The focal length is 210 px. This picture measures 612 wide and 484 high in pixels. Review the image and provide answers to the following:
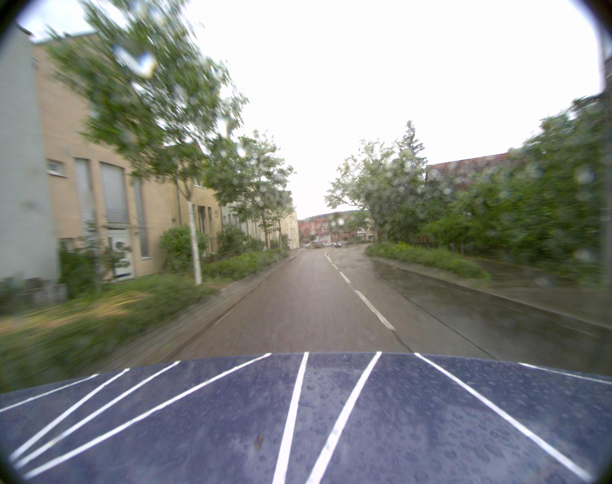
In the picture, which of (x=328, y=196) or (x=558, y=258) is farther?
(x=328, y=196)

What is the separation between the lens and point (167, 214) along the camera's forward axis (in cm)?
1162

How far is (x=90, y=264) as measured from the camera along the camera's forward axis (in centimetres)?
681

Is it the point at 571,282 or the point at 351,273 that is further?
the point at 351,273

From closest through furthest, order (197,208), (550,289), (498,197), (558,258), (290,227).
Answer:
(550,289) < (558,258) < (498,197) < (197,208) < (290,227)

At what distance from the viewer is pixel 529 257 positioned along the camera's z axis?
7.78m

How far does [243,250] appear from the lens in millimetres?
20550

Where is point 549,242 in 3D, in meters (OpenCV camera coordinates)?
(7.52, -0.06, 6.67)

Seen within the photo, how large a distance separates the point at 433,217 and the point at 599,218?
1622cm

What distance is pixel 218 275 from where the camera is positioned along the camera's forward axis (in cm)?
715

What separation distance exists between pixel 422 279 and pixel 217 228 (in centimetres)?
1662

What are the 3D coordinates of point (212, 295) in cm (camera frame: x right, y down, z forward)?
(-239, 129, 541)

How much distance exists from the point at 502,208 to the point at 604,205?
431 centimetres

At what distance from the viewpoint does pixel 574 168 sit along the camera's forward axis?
6.10 meters

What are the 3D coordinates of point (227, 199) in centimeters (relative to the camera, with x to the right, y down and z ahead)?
(-537, -303, 1441)

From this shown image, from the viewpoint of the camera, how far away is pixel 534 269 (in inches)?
299

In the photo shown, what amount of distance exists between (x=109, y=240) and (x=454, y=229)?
1885 cm

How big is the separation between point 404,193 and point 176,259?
24.0 metres

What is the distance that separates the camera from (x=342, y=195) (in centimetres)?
2382

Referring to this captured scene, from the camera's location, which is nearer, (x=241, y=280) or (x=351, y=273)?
(x=241, y=280)

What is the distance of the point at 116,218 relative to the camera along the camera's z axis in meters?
9.14

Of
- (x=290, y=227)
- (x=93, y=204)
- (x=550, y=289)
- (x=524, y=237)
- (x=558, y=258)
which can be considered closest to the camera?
(x=550, y=289)

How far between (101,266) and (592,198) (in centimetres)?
1477
